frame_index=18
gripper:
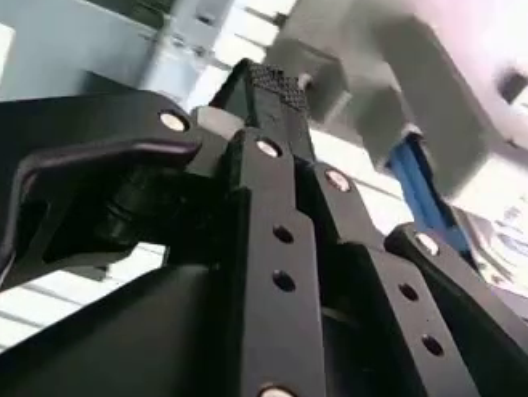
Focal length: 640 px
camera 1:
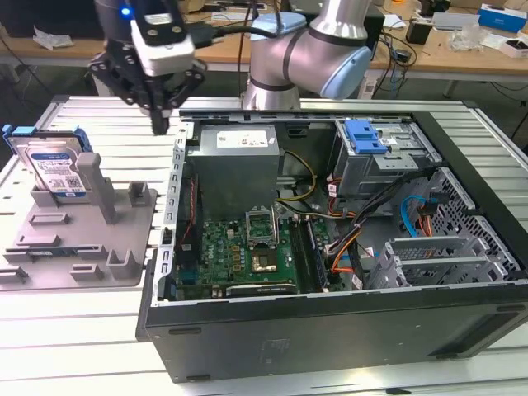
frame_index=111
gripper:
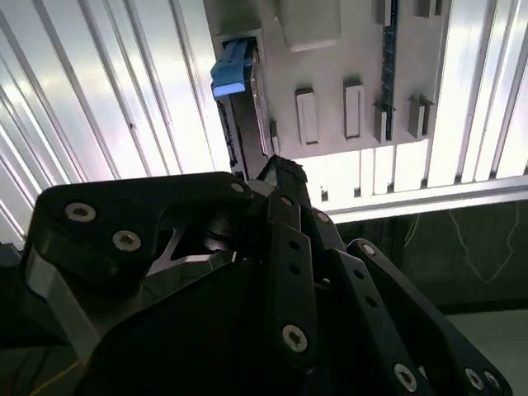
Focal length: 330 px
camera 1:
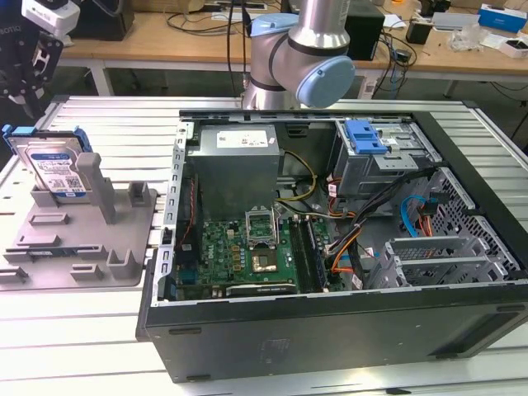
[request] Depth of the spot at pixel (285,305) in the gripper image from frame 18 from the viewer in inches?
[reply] 3.2 inches
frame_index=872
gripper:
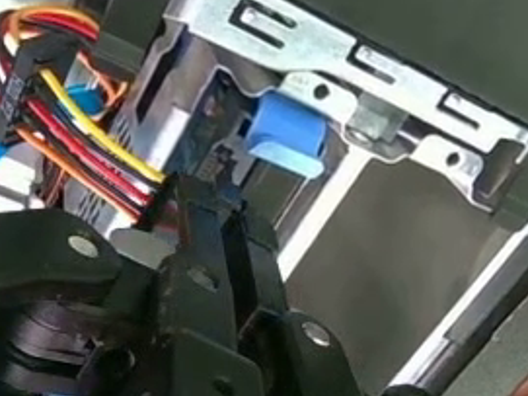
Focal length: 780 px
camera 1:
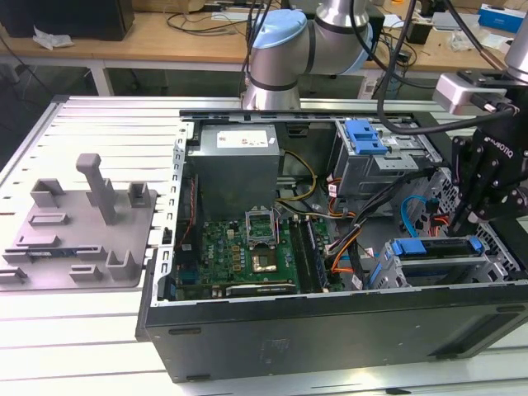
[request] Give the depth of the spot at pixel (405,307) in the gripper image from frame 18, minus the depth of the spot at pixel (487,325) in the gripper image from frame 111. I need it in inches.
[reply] -64.5 inches
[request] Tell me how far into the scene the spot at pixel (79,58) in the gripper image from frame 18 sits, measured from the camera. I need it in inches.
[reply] 8.0 inches
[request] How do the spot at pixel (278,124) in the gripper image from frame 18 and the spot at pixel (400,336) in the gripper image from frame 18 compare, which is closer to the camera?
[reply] the spot at pixel (400,336) in the gripper image from frame 18
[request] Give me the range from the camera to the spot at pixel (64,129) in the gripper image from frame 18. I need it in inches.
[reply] 3.7 inches
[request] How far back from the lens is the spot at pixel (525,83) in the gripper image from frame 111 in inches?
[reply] 12.9 inches
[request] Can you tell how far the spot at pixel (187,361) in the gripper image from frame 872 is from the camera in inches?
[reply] 3.6 inches
